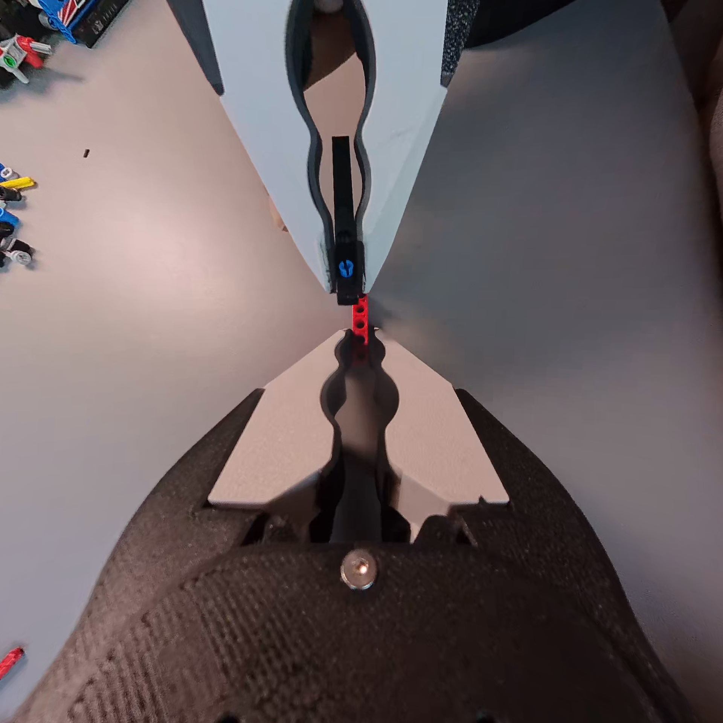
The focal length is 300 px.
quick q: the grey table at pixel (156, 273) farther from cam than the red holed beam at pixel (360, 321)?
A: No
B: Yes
B
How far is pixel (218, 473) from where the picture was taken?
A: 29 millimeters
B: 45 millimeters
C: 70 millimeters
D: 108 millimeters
C
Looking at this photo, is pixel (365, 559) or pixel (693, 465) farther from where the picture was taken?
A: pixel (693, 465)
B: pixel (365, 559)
A
